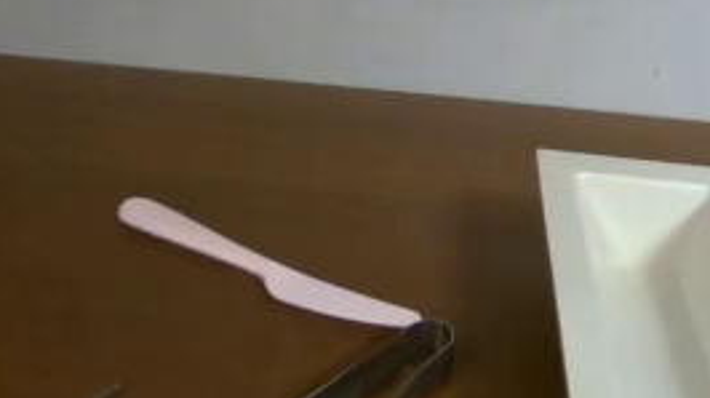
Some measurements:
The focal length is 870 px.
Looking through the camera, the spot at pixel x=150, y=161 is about 21 in away.
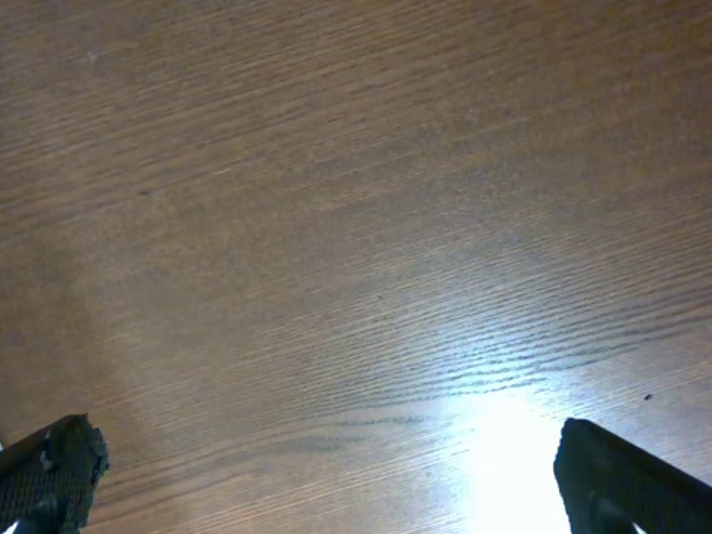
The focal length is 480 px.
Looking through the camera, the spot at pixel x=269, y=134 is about 9 in away.
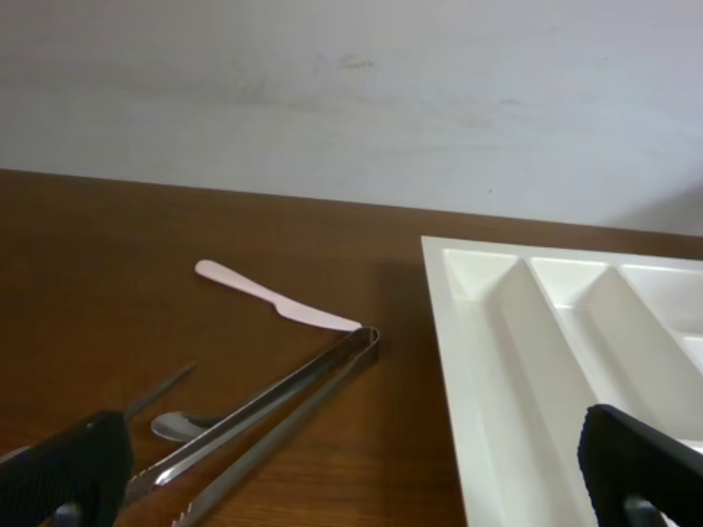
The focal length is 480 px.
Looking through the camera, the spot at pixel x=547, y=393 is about 13 in away.
